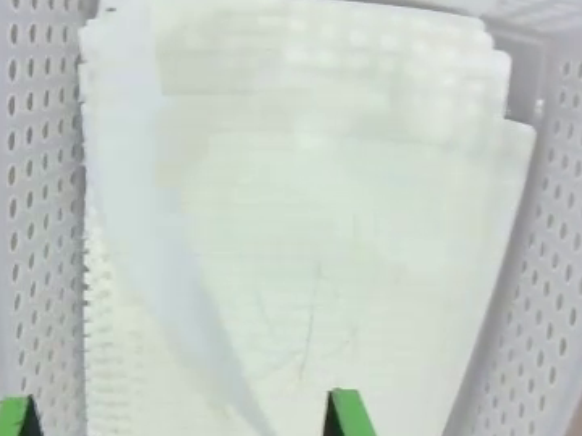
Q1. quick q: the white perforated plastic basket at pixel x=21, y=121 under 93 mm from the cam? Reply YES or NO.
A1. NO.

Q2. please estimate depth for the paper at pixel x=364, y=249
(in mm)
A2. 244

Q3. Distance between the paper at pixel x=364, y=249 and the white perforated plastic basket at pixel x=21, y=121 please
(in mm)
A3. 143

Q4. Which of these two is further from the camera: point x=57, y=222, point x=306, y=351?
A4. point x=306, y=351

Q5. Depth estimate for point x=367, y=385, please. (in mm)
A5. 263

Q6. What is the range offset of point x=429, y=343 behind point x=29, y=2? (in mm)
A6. 82

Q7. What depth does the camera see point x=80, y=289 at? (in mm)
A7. 255

